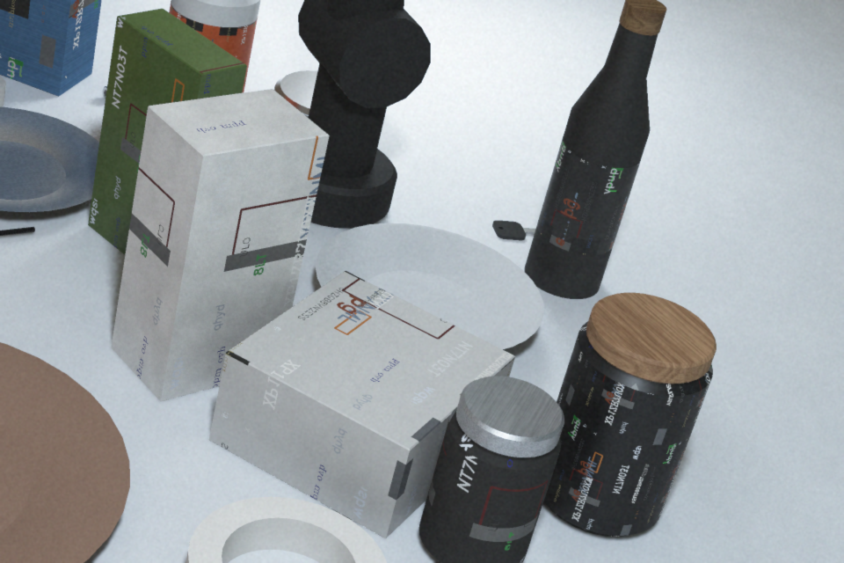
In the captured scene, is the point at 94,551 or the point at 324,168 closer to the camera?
the point at 94,551

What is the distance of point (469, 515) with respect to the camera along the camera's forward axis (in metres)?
0.995

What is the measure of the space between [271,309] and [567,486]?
8.68 inches

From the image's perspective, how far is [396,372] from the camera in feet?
3.485

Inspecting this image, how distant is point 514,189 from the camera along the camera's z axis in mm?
1450

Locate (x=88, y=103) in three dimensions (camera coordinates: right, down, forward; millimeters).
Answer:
(-271, -145, 1414)

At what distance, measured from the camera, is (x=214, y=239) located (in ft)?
3.444

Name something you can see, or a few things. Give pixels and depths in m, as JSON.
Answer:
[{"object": "box", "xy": [214, 233], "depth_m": 1.047}, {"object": "bottle", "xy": [597, 163], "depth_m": 1.258}]

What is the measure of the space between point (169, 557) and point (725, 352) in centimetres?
50.1

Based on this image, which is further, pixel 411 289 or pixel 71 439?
pixel 411 289

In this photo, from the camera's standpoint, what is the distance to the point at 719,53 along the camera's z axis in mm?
1810

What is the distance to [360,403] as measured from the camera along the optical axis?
1.027m

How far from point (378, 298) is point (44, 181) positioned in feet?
1.012

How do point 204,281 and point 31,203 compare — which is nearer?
point 204,281

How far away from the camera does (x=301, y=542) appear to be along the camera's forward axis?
100.2 centimetres

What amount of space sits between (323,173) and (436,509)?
390 mm

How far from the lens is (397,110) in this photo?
1.528 meters

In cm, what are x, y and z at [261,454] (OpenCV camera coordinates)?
(-9.8, 10.5, 105.8)
